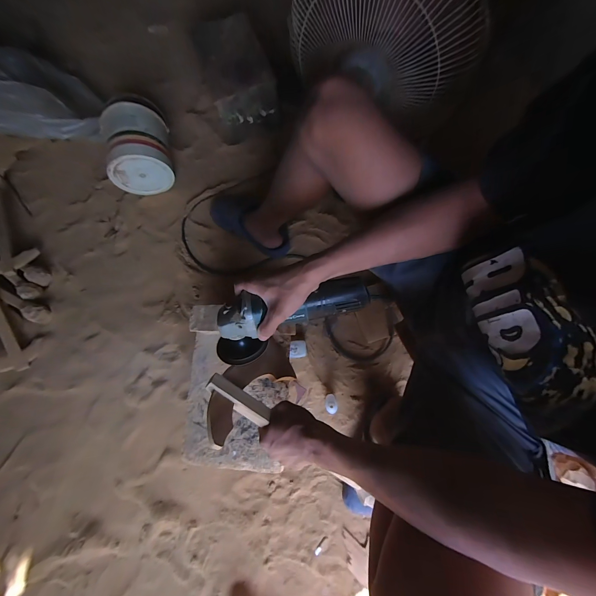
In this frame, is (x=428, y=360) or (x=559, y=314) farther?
(x=428, y=360)

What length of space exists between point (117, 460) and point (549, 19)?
48.15 inches

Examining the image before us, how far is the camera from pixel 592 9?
1.262ft

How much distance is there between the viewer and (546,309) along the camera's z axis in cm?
22.8

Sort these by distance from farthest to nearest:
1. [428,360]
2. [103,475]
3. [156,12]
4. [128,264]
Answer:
[156,12] → [128,264] → [103,475] → [428,360]

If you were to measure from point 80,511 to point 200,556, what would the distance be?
0.310m

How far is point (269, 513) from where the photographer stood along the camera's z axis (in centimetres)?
62.6

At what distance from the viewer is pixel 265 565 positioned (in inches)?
23.44

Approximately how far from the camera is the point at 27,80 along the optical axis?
0.787m

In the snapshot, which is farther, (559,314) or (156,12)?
(156,12)

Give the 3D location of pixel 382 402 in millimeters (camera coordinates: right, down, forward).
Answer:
(211, 262, 675)

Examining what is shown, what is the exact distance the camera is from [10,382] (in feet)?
2.372

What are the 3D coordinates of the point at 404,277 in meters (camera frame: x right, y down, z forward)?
(0.176, -0.034, 0.446)

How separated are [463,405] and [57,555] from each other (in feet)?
3.043

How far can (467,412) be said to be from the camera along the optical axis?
1.244ft

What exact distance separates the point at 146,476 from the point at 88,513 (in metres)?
0.146

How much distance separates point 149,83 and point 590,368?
1.442 metres

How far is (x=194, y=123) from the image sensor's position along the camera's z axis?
94.2 cm

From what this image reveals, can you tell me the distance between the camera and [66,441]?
696 millimetres

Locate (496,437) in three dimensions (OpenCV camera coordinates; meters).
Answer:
(0.258, 0.181, 0.351)

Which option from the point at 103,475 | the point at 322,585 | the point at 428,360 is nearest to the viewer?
the point at 428,360

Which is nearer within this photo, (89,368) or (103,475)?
(103,475)

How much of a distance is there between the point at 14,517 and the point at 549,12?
1466mm
